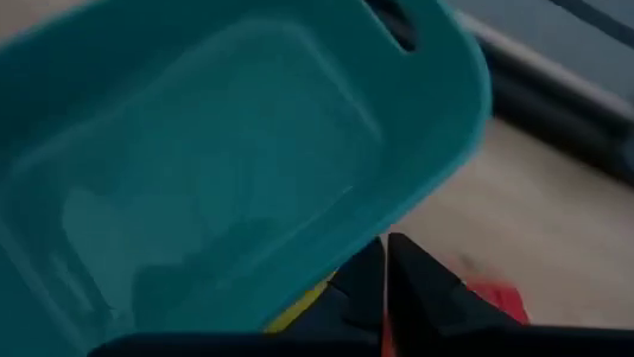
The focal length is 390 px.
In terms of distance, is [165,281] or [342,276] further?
[165,281]

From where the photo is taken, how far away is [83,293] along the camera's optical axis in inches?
5.90

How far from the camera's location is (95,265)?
0.499 feet

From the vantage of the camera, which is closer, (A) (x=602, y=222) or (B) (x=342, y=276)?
(B) (x=342, y=276)

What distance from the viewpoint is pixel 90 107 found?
161 mm

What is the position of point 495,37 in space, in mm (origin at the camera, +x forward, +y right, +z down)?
(174, 82, -65)

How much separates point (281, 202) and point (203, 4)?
0.087 metres

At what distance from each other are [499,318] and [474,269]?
4.24 inches

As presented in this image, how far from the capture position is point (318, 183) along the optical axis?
16.6 centimetres

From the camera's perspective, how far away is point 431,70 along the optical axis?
14.5 centimetres

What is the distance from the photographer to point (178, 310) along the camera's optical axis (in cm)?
15.2

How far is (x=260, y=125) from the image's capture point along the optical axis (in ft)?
0.555

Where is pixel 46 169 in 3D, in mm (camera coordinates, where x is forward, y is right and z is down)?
(156, -106, -4)

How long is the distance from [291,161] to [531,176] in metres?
0.108

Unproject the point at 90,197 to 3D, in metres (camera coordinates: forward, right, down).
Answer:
(0.156, -0.089, 0.008)

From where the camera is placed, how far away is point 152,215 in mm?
158

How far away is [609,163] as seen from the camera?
16.2 cm

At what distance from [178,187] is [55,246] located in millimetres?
50

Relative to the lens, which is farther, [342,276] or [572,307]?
[572,307]

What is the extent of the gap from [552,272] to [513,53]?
9.9 cm

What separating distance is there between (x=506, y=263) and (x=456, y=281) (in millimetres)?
104
